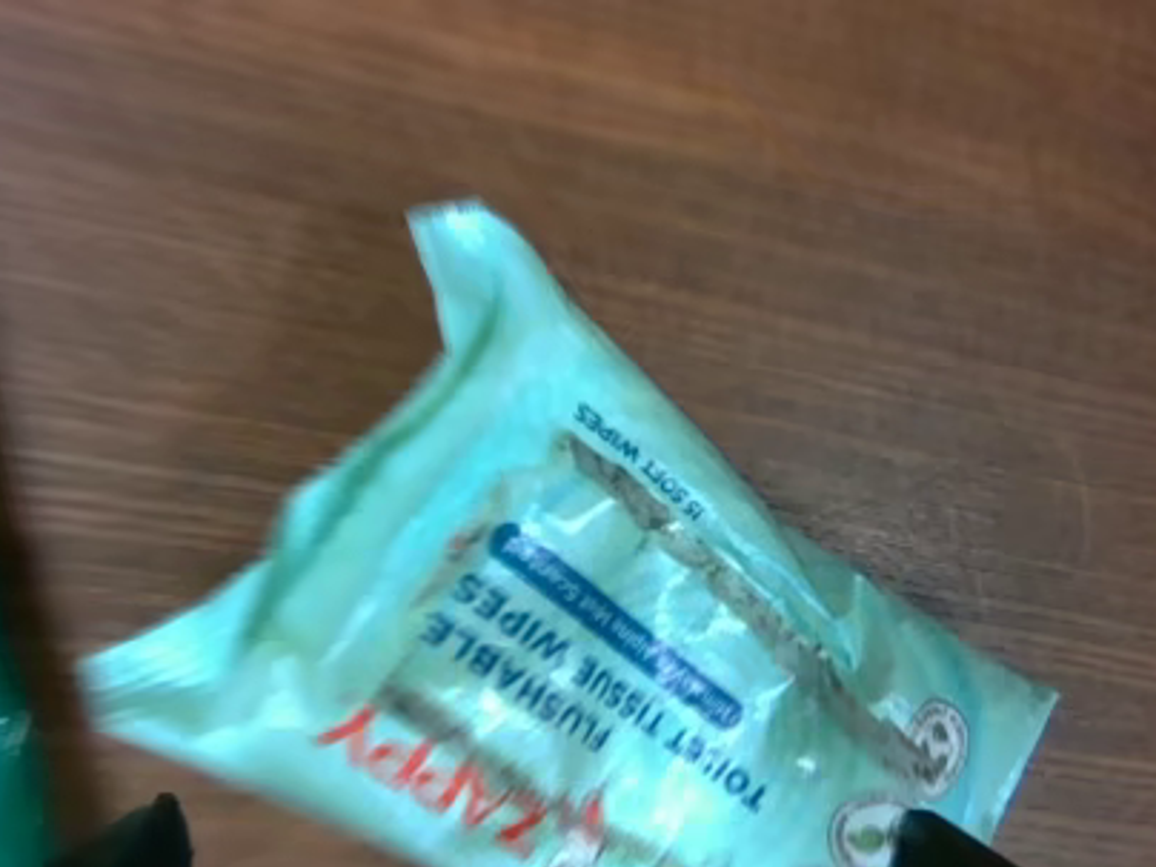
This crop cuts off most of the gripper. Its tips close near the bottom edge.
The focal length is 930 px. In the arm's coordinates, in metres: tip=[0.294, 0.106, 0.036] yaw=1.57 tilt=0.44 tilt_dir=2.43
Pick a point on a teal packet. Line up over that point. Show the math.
Teal packet: at (536, 668)
Where the gripper would land: (482, 767)
Offset right in the picture ≈ 0.007 m
Offset up in the picture ≈ 0.013 m
Picture right, in the arm's axes = (cos(yaw), sin(yaw)) = (cos(1.57), sin(1.57)) = (0.001, 1.000)
Picture up, in the arm's axes = (-sin(yaw), cos(yaw)) = (-1.000, 0.001)
Move = offset right × picture right + offset up × picture up = 0.007 × (0.001, 1.000) + 0.013 × (-1.000, 0.001) = (-0.013, 0.007) m
Target = tip + move = (0.294, 0.106) + (-0.013, 0.007) = (0.281, 0.113) m
Distance to move = √((-0.013)² + 0.007²) = 0.015 m
Lined up before the move (within 0.02 m)? 0.015 < 0.02, so yes
